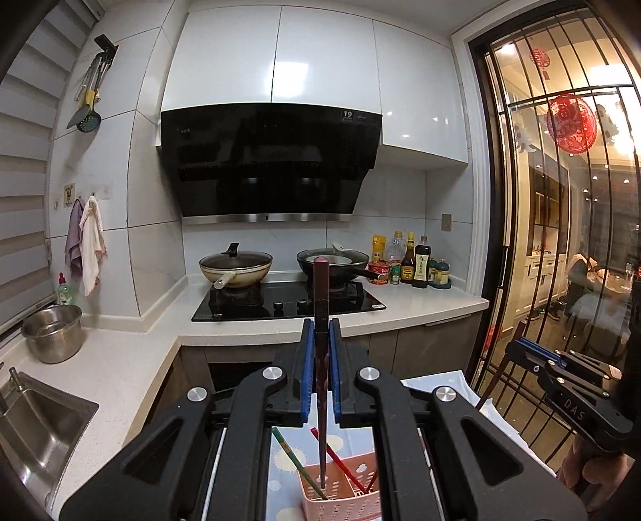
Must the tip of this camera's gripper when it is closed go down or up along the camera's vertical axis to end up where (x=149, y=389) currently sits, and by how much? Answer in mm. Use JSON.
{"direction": "down", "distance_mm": 274}

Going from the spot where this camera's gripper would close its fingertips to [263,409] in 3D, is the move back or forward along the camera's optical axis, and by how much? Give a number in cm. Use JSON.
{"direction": "back", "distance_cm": 7.1}

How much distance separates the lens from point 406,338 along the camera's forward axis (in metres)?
0.909

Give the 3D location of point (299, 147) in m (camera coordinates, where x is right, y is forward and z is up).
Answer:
(-0.085, 0.899, 0.443)

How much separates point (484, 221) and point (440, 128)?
0.500 m

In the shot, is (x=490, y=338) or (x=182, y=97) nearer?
(x=182, y=97)

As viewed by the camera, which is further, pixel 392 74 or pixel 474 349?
pixel 474 349

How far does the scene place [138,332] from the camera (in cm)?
65.0

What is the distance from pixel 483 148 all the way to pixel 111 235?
1.582 meters

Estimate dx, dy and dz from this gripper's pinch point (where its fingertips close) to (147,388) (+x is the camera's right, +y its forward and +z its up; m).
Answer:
(-0.410, 0.285, -0.269)

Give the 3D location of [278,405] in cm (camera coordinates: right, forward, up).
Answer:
(-1.3, 6.4, -4.4)

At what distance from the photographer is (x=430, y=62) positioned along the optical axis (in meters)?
0.894

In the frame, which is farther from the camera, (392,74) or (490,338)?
(490,338)

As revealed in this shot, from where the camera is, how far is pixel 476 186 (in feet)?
3.323

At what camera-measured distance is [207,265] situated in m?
0.923

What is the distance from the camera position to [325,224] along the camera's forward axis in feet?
4.417

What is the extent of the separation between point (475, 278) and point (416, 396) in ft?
4.103

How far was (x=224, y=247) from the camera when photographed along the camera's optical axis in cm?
124.2

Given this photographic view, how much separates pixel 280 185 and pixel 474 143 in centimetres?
99.9

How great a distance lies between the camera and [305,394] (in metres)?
0.069

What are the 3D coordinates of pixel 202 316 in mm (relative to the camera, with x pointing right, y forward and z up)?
(-441, 829, -211)

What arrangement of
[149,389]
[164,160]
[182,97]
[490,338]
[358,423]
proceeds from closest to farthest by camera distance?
[358,423], [149,389], [182,97], [164,160], [490,338]

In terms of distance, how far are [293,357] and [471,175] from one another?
131.5cm

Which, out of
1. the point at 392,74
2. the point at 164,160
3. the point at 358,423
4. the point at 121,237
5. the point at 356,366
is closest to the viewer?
the point at 358,423

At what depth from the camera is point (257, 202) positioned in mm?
1155

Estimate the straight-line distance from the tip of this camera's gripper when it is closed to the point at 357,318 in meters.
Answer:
0.791

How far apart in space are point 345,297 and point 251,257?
43.7 centimetres
